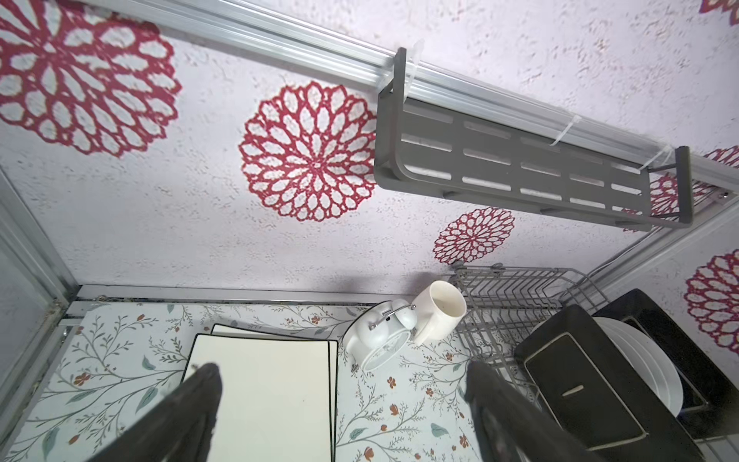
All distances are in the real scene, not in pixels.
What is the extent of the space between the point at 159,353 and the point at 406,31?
0.515 meters

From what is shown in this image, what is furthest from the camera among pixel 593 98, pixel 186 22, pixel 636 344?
pixel 636 344

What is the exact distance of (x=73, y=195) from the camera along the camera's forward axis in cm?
32.1

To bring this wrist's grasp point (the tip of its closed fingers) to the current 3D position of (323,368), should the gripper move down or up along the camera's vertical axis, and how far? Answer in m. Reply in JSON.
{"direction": "down", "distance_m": 0.168}

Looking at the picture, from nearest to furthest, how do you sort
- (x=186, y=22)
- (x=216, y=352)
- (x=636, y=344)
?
(x=186, y=22)
(x=216, y=352)
(x=636, y=344)

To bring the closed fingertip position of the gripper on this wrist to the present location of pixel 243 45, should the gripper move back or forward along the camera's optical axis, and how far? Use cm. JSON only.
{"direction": "forward", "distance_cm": 14.0}

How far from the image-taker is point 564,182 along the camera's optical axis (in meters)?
0.321

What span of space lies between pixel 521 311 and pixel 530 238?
0.208 meters

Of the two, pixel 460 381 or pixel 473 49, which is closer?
pixel 473 49

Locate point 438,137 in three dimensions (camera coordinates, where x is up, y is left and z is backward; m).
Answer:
(0.086, -0.087, -0.259)

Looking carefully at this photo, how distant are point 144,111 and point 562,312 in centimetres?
67.5

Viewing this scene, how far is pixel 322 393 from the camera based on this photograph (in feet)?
1.344

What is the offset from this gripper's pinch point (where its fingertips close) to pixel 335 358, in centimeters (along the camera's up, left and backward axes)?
(-15.8, 3.0, -35.0)

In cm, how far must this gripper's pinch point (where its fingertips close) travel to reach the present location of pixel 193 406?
5.0

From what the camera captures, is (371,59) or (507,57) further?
(507,57)

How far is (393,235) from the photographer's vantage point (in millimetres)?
472

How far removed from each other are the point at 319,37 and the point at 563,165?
32.3cm

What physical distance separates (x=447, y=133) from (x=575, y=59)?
18.2 centimetres

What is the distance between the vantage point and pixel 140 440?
5.6cm

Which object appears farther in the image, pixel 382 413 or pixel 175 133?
pixel 382 413

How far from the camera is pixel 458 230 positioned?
491 mm

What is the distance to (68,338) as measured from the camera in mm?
372

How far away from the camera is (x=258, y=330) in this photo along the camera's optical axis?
1.479 ft

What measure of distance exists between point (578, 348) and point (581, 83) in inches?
14.94

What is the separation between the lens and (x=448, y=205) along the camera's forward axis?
44.1 centimetres

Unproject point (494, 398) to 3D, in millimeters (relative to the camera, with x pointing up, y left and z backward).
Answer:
(-46, -41, -74)

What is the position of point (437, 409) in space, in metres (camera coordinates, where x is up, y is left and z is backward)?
(-0.290, -0.146, -0.442)
